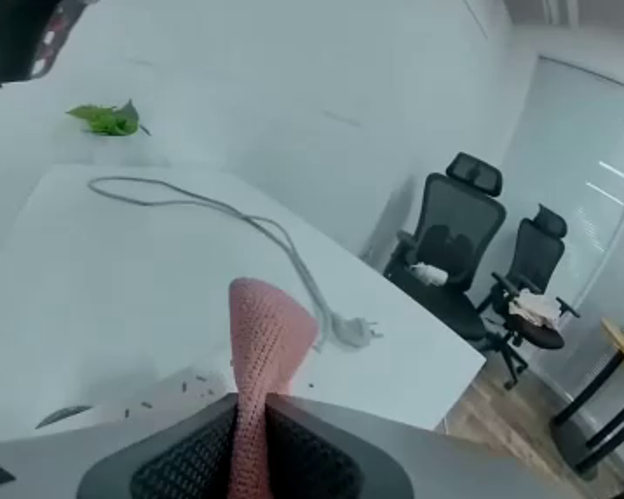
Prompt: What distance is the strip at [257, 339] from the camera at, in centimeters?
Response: 11.0

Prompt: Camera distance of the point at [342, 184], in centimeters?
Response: 134.8

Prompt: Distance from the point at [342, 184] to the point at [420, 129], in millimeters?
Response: 693

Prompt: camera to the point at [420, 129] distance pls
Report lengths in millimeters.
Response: 1561

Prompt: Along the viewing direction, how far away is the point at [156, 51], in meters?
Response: 0.574

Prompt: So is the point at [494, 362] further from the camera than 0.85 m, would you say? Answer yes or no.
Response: yes

